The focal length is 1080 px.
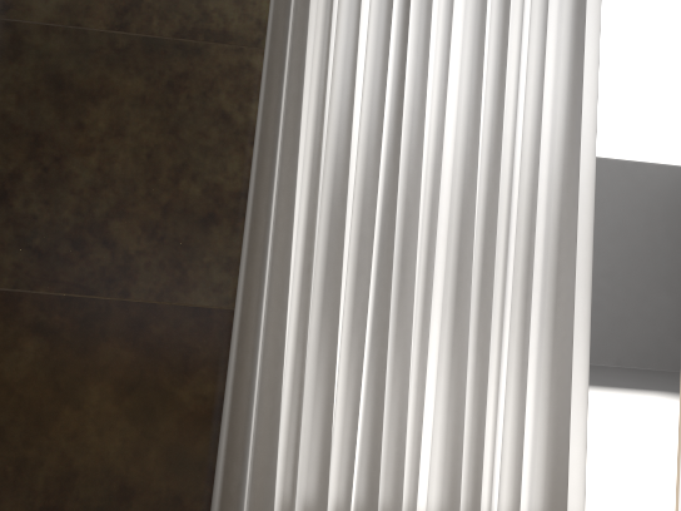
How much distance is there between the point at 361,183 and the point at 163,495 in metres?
0.48

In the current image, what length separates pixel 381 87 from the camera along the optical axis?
1473 mm

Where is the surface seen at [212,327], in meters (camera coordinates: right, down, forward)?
(-0.17, 0.09, 1.50)

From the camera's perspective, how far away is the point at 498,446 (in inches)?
62.6

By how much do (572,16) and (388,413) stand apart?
601 mm

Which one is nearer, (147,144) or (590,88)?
(147,144)

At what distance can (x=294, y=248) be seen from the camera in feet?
4.91

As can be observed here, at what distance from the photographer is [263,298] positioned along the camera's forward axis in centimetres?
147

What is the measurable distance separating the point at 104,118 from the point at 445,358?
1.84 feet

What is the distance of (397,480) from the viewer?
1513mm

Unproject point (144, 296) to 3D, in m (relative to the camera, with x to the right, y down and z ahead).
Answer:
(-0.26, 0.05, 1.47)

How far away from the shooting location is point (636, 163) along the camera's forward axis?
14.5 feet

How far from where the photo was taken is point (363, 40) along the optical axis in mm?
1504

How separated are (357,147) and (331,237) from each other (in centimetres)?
13

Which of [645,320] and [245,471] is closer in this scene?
[245,471]

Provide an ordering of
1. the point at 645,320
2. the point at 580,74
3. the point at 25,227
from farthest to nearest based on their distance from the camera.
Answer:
the point at 645,320 > the point at 580,74 > the point at 25,227

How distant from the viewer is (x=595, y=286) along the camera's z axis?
14.5 feet

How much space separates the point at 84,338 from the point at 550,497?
649 millimetres

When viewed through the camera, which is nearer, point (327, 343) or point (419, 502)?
point (327, 343)

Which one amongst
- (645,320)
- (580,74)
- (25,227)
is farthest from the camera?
(645,320)

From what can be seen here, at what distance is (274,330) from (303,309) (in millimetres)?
51

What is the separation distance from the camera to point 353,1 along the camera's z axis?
57.2 inches

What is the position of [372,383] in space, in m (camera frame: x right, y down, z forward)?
(0.04, 0.16, 1.50)
